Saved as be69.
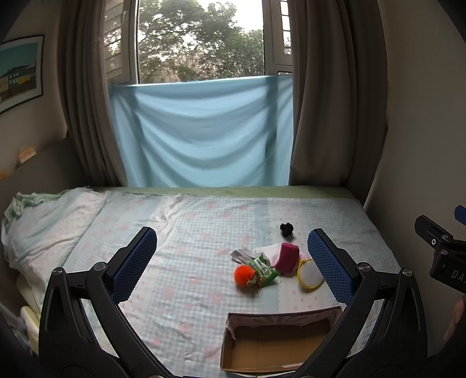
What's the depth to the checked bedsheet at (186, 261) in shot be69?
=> About 619 mm.
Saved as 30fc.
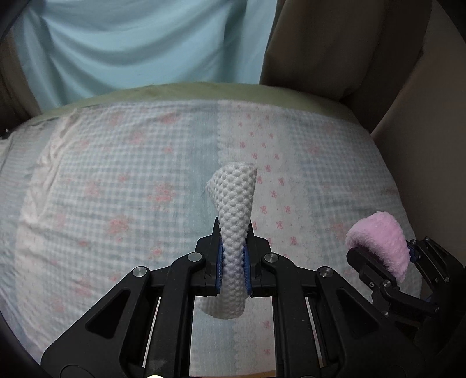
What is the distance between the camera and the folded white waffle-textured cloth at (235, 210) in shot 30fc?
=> Roughly 104 mm.
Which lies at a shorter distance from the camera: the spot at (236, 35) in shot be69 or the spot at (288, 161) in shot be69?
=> the spot at (236, 35) in shot be69
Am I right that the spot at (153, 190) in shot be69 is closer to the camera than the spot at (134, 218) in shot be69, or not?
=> no
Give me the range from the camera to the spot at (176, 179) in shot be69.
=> Its depth is about 1290 mm.
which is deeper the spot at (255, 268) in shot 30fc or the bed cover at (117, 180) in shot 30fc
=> The bed cover at (117, 180) in shot 30fc is further away.
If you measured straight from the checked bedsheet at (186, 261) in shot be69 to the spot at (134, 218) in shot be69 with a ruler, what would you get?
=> ~408 mm
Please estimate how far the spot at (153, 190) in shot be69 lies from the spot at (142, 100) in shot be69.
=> About 604 mm apart.
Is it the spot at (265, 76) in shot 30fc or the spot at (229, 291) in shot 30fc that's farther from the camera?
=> The spot at (265, 76) in shot 30fc lies farther out.
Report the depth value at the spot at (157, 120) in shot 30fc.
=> 400 mm from the camera.
